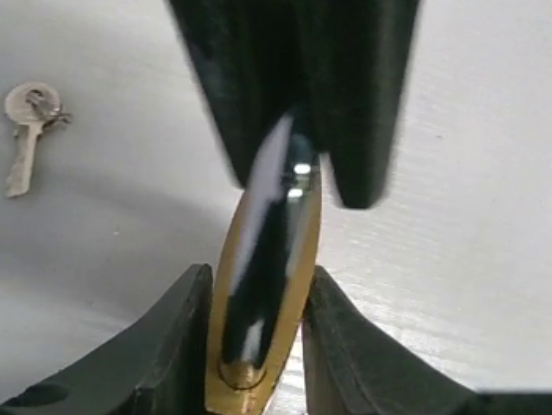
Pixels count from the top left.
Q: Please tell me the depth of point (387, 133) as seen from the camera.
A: 7.7 centimeters.
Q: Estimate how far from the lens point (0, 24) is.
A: 18.2 centimeters.
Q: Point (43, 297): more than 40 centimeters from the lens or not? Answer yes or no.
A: No.
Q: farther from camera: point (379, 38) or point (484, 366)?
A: Point (484, 366).
